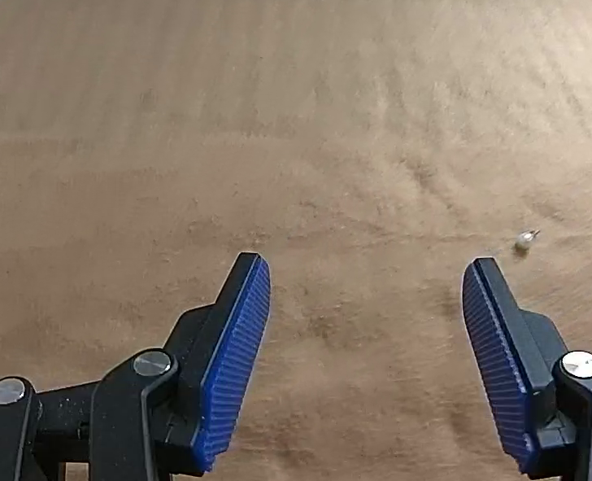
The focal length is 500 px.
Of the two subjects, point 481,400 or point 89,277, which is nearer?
point 481,400

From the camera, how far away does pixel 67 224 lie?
0.244 metres

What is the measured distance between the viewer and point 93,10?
1.050 ft

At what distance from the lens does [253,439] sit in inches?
8.04

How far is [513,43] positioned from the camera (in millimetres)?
320

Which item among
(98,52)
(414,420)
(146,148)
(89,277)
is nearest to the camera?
(414,420)

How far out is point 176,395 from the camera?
0.082m

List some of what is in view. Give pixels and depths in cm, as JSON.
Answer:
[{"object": "blanket", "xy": [280, 116], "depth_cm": 28.0}]

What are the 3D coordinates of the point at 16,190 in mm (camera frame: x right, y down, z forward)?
(-158, -21, 251)

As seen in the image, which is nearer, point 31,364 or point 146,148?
point 31,364

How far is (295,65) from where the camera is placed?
0.985 ft

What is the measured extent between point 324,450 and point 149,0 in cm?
31.3

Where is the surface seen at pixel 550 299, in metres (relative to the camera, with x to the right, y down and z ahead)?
(0.127, 0.034, 0.231)

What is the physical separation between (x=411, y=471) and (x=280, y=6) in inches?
11.90

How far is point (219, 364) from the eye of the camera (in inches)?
3.41

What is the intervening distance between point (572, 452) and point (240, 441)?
0.530 ft

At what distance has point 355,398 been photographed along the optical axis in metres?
0.213

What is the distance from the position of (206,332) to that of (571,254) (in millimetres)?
222
